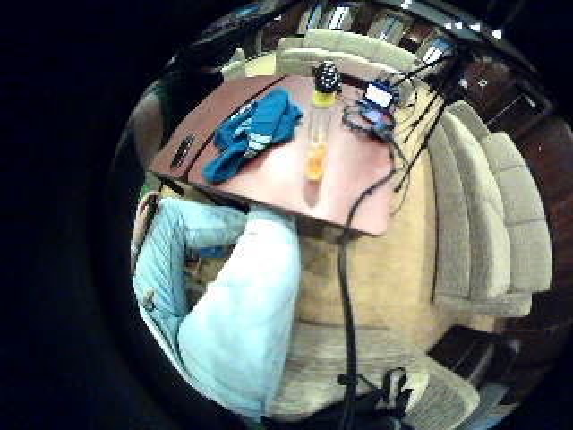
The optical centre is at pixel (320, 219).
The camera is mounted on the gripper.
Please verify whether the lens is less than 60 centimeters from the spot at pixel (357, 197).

yes

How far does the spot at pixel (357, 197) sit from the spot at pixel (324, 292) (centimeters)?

Just about 68.5 centimeters.

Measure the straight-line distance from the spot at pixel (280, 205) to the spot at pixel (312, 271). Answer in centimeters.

Around 61.8 centimeters.

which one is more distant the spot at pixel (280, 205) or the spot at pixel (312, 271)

It's the spot at pixel (312, 271).

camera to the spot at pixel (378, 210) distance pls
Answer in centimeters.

32.2 centimeters or so.

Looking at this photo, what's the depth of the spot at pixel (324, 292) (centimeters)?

Roughly 78.1 centimeters from the viewpoint.

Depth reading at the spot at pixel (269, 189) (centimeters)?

Its depth is about 32.1 centimeters.

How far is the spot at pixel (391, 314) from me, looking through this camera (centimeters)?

Depth: 76.1 centimeters.

